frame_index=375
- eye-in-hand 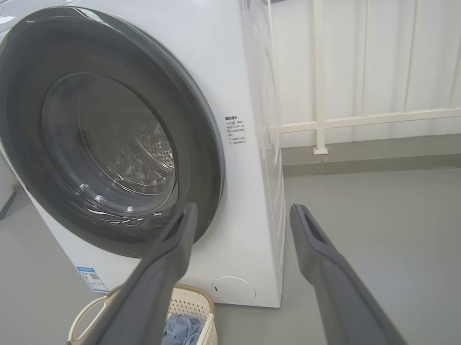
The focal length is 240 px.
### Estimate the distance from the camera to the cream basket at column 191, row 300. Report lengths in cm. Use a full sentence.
The distance between the lens and the cream basket at column 191, row 300 is 54.3 cm.

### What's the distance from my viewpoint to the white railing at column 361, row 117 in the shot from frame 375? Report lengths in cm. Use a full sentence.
The distance between the lens and the white railing at column 361, row 117 in the shot from frame 375 is 117.6 cm.

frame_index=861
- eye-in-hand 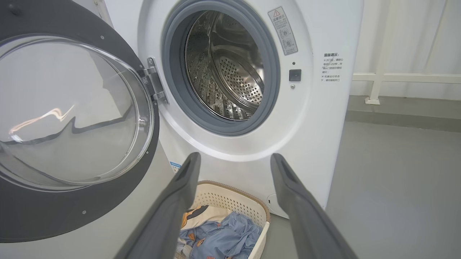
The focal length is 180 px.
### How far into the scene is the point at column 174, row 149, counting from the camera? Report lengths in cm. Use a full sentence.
Relative to the camera, the point at column 174, row 149 sits at a depth of 68.0 cm.

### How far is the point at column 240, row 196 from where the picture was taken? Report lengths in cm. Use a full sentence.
The point at column 240, row 196 has a depth from the camera of 55.2 cm.

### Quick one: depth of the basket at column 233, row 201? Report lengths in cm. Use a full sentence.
The distance from the camera to the basket at column 233, row 201 is 58.0 cm.

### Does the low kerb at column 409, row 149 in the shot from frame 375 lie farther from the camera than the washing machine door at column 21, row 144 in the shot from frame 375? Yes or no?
yes

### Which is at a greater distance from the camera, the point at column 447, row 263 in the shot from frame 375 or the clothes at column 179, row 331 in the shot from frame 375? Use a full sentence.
Measured from the camera, the farther of the point at column 447, row 263 in the shot from frame 375 and the clothes at column 179, row 331 in the shot from frame 375 is the point at column 447, row 263 in the shot from frame 375.

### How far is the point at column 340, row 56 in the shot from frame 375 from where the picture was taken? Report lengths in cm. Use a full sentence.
The point at column 340, row 56 in the shot from frame 375 sits 111.2 cm from the camera.

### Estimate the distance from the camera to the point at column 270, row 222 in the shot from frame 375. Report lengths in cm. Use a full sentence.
The estimated depth of the point at column 270, row 222 in the shot from frame 375 from the camera is 46.7 cm.

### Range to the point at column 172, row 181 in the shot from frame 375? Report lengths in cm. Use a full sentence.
Along the camera's viewing axis, the point at column 172, row 181 in the shot from frame 375 is 49.1 cm out.

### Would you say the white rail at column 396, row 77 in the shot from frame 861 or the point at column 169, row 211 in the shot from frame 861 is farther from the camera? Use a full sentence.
When the white rail at column 396, row 77 in the shot from frame 861 and the point at column 169, row 211 in the shot from frame 861 are compared by camera distance, the farther is the white rail at column 396, row 77 in the shot from frame 861.

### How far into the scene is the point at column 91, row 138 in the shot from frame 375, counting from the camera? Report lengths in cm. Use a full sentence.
The camera sees the point at column 91, row 138 in the shot from frame 375 at a depth of 52.4 cm.

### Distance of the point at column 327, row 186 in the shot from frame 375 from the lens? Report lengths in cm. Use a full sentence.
Seen from the camera, the point at column 327, row 186 in the shot from frame 375 lies at a depth of 110.9 cm.

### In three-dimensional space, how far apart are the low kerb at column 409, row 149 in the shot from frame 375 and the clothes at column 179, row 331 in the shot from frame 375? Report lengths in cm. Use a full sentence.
The straight-line distance between the low kerb at column 409, row 149 in the shot from frame 375 and the clothes at column 179, row 331 in the shot from frame 375 is 124.8 cm.

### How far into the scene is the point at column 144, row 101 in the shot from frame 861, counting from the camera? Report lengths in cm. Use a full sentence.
From the lens, the point at column 144, row 101 in the shot from frame 861 is about 52.3 cm away.

